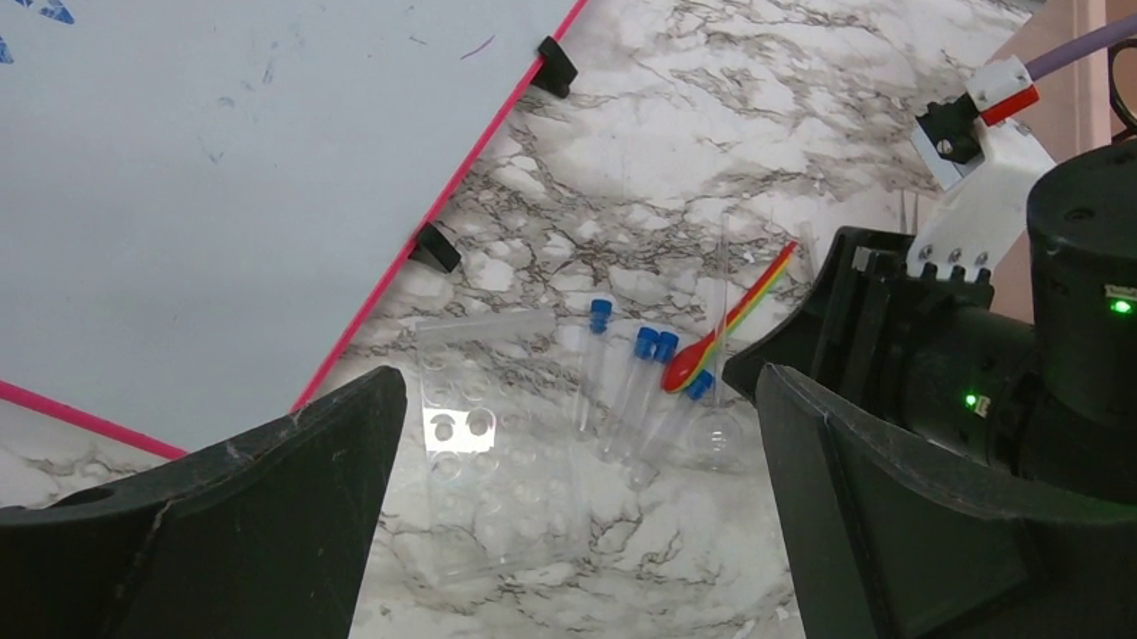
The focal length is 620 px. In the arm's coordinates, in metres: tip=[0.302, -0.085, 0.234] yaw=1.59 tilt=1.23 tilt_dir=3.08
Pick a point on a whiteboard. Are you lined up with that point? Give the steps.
Whiteboard: pixel (256, 96)
Going straight down, the gripper lands at: (508, 467)
Gap right in the image ~ -0.129 m
Gap up in the image ~ 0.149 m
Image right, in the arm's axes = (cos(yaw), sin(yaw)) = (cos(1.59), sin(1.59)) = (-0.019, 1.000)
Image up, in the arm's axes = (-sin(yaw), cos(yaw)) = (-1.000, -0.019)
Move = gap right * image right + gap up * image up = -0.129 * (-0.019, 1.000) + 0.149 * (-1.000, -0.019) = (-0.147, -0.132) m
Target = tip + move = (0.302, -0.085) + (-0.147, -0.132) = (0.155, -0.217) m
Length of the move = sqrt((-0.147)**2 + (-0.132)**2) = 0.198 m
Lined up (within 0.02 m)? 0.198 >= 0.02, so no
